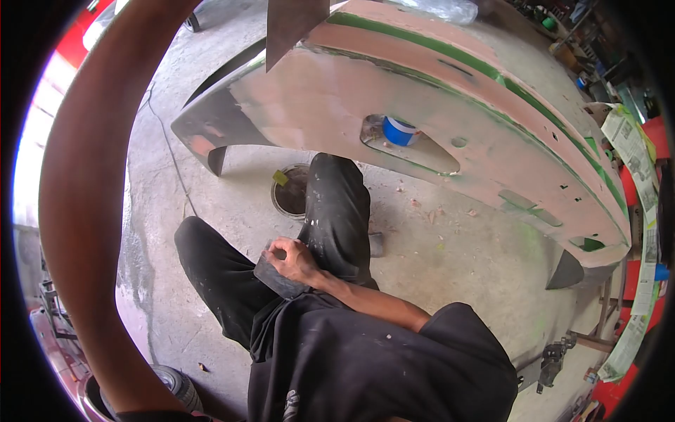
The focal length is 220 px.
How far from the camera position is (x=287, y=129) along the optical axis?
30.6 cm

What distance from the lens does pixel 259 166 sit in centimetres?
85.0

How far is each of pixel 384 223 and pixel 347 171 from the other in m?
0.347

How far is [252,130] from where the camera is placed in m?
0.336

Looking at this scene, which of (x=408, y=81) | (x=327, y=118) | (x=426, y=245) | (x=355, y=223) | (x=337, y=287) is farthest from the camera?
(x=426, y=245)

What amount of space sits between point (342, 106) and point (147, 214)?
1.221m

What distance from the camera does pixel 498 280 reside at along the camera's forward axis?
781 mm

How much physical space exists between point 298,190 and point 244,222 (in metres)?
0.300

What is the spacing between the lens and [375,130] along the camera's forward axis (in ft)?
2.788

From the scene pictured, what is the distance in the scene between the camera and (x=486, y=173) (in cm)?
24.3

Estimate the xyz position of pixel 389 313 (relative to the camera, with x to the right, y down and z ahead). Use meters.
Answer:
(0.095, 0.205, 0.413)

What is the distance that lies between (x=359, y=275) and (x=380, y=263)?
1.138ft

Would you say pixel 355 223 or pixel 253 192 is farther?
pixel 253 192

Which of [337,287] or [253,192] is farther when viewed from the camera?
[253,192]

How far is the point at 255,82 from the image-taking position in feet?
0.714

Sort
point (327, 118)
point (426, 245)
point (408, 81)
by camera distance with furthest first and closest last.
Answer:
point (426, 245) → point (327, 118) → point (408, 81)

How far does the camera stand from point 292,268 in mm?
430

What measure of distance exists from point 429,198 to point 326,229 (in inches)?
20.40

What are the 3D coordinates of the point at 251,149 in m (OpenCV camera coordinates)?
(-0.400, -0.287, 0.854)

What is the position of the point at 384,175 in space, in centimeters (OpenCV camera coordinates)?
(16.0, -15.7, 83.4)

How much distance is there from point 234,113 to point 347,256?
14.11 inches

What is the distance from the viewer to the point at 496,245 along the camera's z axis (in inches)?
31.65
